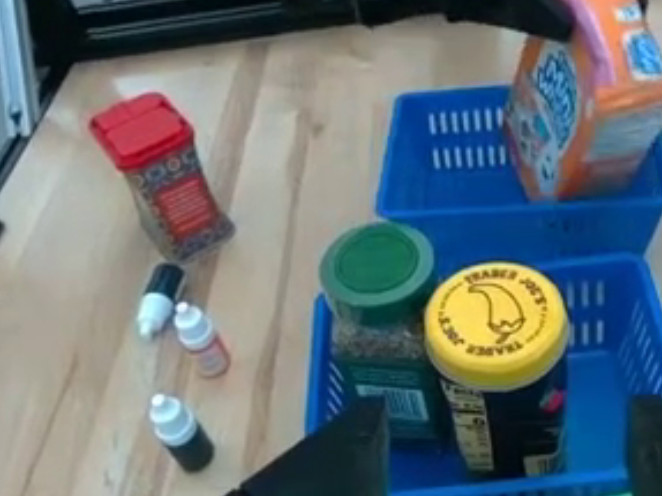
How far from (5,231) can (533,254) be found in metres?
0.367

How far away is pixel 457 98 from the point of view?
0.449m

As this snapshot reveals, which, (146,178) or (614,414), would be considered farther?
(146,178)

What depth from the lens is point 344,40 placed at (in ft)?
2.127

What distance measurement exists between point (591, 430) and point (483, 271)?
11.4 cm

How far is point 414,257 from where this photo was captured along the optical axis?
0.925 ft

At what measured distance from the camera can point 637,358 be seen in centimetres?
31.7

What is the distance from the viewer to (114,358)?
435 mm

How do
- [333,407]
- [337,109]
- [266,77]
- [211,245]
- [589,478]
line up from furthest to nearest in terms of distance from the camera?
[266,77]
[337,109]
[211,245]
[333,407]
[589,478]

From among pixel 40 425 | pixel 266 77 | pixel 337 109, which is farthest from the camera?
pixel 266 77

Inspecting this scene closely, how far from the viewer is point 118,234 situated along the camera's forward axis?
1.702 ft

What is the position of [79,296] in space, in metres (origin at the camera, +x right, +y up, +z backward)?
(-0.152, -0.031, -0.482)

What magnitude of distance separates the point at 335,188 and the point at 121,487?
0.761 feet

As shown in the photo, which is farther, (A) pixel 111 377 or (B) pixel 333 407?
(A) pixel 111 377

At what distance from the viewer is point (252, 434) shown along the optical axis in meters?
0.373

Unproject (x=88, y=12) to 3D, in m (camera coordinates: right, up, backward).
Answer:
(-0.217, 0.213, -0.733)

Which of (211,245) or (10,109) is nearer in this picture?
(211,245)

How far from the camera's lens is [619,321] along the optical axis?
1.108 feet

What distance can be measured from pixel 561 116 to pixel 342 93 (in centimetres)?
28.0

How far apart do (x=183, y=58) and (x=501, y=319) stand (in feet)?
1.673

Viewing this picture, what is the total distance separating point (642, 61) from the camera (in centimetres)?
29.4

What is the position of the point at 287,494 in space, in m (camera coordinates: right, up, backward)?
(-0.004, -0.024, -0.073)

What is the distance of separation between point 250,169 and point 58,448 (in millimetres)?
230
